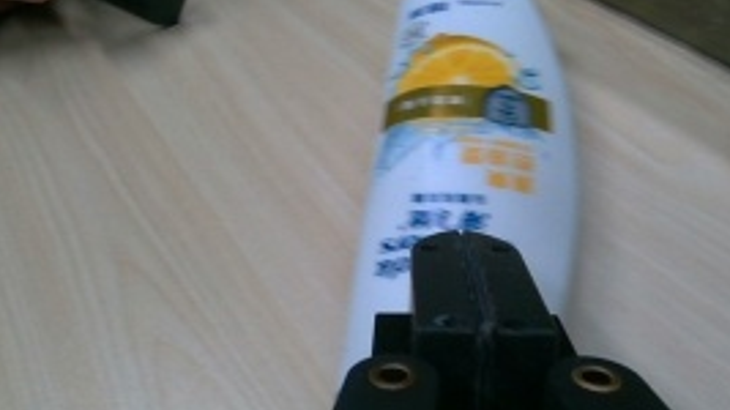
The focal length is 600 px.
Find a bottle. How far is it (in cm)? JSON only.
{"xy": [466, 138], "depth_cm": 16.7}
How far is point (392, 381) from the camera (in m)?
0.072
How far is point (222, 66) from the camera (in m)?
0.265
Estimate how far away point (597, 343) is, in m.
0.162
